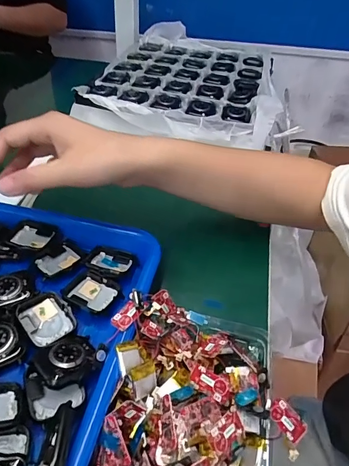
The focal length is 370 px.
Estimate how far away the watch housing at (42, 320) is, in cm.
29.7
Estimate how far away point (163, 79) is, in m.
0.54
